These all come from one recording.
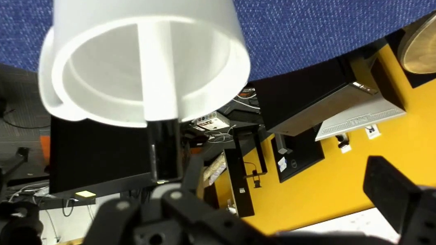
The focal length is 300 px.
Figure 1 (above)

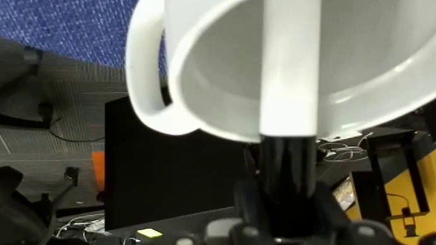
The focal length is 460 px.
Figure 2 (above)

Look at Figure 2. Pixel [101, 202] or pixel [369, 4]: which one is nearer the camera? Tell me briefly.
Should be pixel [369, 4].

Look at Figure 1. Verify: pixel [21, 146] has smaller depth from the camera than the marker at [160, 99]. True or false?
False

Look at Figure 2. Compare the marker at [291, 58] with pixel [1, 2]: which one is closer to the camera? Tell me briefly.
Going with the marker at [291, 58].

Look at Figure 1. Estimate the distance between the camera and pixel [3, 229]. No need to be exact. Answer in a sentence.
It's about 200cm away.

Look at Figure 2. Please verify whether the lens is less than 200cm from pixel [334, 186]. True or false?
False

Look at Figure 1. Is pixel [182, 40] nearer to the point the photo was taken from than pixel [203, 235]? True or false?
False

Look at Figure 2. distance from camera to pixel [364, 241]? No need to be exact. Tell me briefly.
12cm or so.

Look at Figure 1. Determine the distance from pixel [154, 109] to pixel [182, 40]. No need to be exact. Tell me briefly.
About 4cm.

